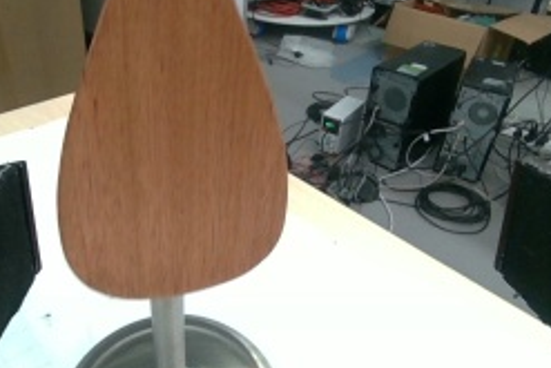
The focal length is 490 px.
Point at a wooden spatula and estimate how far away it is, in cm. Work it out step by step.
Pixel: (172, 166)
Edge pixels: (76, 95), (268, 95)
Span in pixels = 268 - 76 = 192 px
True span ~ 5.6 cm
Distance = focal length * true span / span in pixels = 490 * 5.6 / 192 = 14.3 cm
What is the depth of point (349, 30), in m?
2.83
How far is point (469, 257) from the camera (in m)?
1.38
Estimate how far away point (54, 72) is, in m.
2.08
